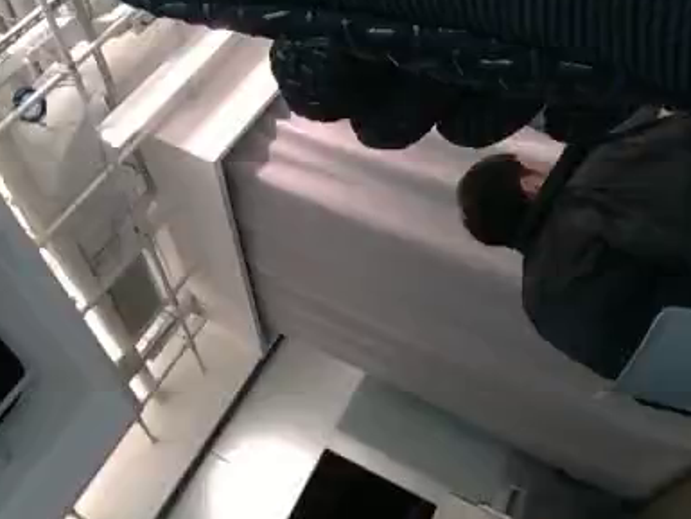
* **the person seen at (x=661, y=237) observed depth:** 0.913m.
* **point (x=630, y=65) camera range:** 0.063m.
* **camera depth of point (x=677, y=88):** 0.063m.
* **point (x=589, y=35) depth value:** 0.063m.
